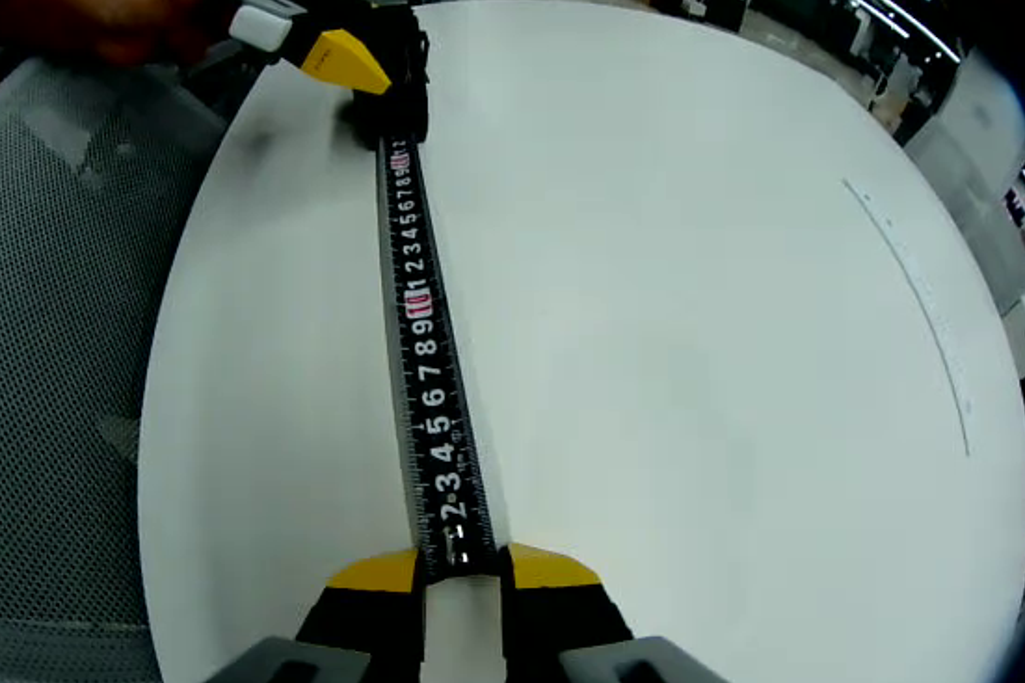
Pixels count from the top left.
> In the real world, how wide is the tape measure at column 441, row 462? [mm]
approximately 26 mm
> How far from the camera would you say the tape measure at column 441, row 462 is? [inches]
approximately 5.1 in
